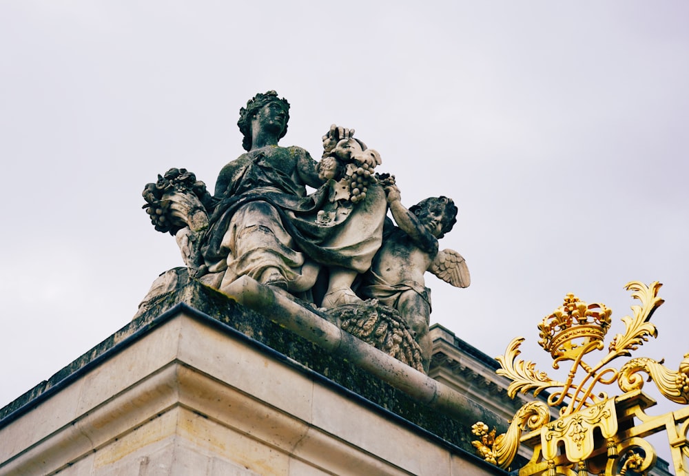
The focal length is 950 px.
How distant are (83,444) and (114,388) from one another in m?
0.45

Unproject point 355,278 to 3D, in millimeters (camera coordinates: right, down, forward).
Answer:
(106, 378, 8852)

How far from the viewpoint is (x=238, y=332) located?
6.09m

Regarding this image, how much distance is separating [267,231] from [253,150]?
248 cm

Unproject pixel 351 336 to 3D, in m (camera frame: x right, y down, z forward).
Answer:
(0.06, 0.75, 7.25)

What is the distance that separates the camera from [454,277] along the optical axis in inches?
404

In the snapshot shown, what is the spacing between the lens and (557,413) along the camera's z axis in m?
12.8

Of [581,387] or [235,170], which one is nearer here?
[581,387]

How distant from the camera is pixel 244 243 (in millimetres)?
8273

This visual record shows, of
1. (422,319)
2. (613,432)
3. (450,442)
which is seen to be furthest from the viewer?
(422,319)

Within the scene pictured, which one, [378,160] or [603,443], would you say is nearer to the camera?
[603,443]

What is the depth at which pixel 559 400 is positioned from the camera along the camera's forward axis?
20.9ft

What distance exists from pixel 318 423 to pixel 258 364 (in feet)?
1.81

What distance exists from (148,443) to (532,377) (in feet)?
8.78

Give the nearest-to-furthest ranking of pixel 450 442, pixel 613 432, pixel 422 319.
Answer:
1. pixel 613 432
2. pixel 450 442
3. pixel 422 319

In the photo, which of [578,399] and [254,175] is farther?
[254,175]

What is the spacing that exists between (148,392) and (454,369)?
23.3ft

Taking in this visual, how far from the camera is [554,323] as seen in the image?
6551 mm

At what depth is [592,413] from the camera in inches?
238

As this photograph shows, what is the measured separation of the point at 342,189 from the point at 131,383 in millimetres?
3571

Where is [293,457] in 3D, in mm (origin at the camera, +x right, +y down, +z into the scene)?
(-327, 1399, 6055)

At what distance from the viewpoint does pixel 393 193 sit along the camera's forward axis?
907 centimetres

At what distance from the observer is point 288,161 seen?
10188 millimetres
